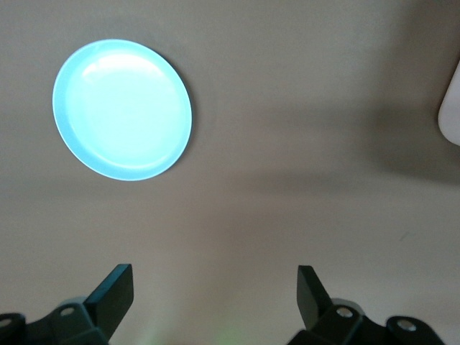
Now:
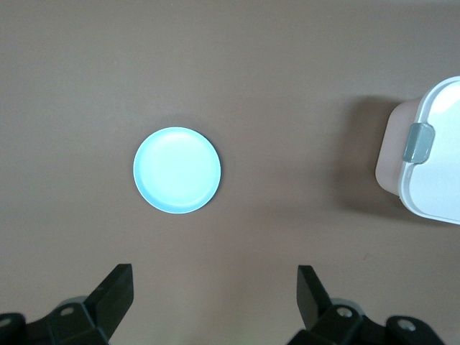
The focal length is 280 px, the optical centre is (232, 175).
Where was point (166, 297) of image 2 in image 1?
hidden
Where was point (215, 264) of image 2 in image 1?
[192, 247]
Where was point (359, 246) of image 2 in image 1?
[397, 223]
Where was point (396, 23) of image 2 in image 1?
out of view
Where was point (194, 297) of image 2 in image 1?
[166, 289]
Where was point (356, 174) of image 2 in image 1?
[406, 117]
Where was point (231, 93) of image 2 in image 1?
out of view
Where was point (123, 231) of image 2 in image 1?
[57, 205]
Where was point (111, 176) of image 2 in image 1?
[24, 124]
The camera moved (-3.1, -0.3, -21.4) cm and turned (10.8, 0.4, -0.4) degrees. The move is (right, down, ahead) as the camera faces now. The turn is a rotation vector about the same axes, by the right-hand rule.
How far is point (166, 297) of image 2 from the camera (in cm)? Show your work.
Match in image 1: hidden, so can't triangulate
Depth ~ 65.3 cm
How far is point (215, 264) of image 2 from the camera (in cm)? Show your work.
Match in image 1: (192, 247)
Lens distortion: small
With the camera's turn undone = (192, 247) rotated by (-10.8, -0.4, 0.4) degrees = (186, 307)
Disparity in y = 307 - 264 = 43 px
Pixels from centre = 307 - 175 = 132 px
Depth = (focal length * move down - pixels from centre * move ahead) / disparity = (280 * (-0.3) - 132 * (-21.4)) / 43 = (-84 - (-2824.8)) / 43 = 2740.8 / 43 = 63.7 cm
